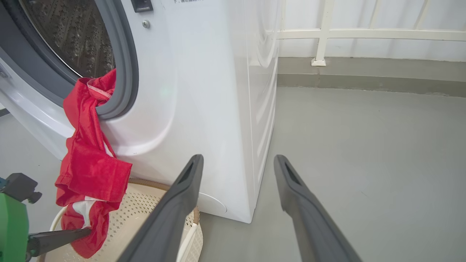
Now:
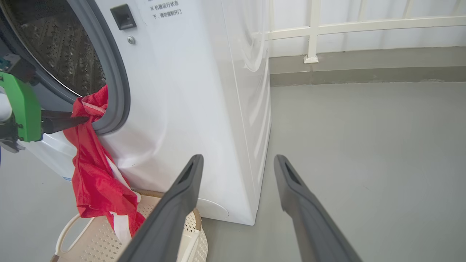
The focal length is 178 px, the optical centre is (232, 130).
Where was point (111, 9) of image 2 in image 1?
out of view
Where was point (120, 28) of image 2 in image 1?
[135, 10]
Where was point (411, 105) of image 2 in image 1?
[415, 116]
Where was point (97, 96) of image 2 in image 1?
[102, 80]
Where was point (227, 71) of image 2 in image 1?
[242, 64]
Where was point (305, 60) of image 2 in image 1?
[312, 63]
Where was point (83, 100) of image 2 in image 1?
[88, 83]
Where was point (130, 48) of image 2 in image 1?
[144, 32]
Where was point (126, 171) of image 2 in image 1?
[126, 158]
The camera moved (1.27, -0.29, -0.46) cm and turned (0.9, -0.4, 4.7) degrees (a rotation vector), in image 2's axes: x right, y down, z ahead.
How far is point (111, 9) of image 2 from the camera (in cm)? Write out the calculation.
Match in image 1: out of view, so can't triangulate
Depth by eye ~ 17.7 cm
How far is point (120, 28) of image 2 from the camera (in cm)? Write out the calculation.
Match in image 1: (135, 10)
Lens distortion: small
With the camera's turn undone = (135, 10) rotated by (-0.9, 0.4, -4.7) degrees = (128, 23)
Disparity in x = 128 - 120 = 8 px, too small to triangulate
Depth by eye ~ 18.7 cm
